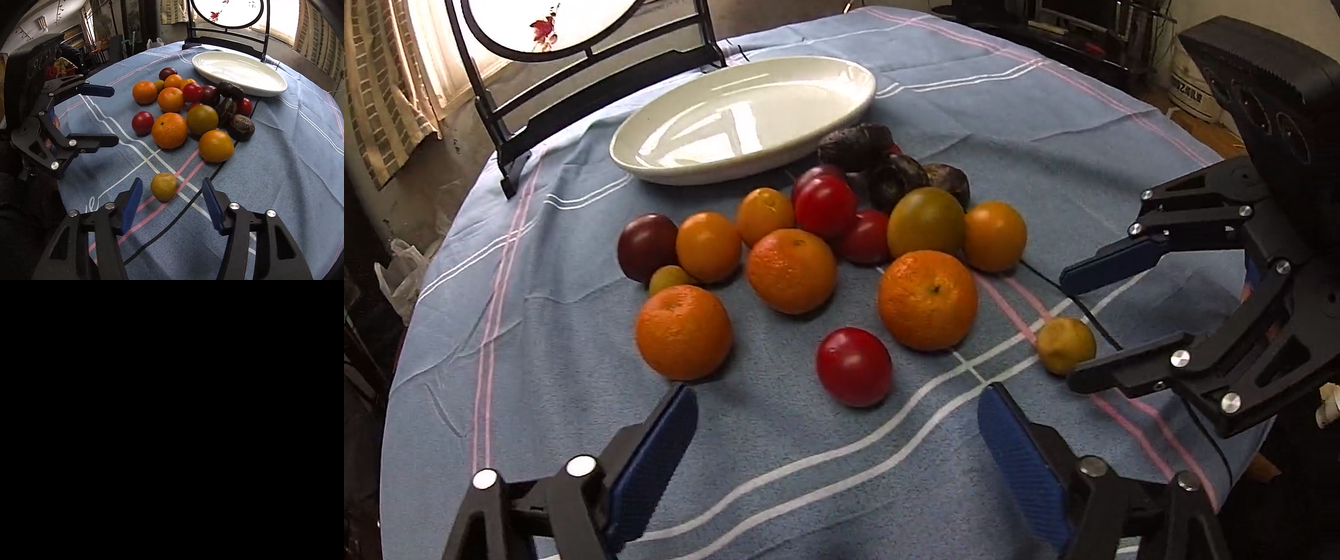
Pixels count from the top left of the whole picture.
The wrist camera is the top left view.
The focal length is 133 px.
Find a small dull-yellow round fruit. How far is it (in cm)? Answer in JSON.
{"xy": [164, 186], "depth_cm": 11.5}
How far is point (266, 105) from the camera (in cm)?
19.8
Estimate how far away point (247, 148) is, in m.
0.155
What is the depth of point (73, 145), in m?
0.093
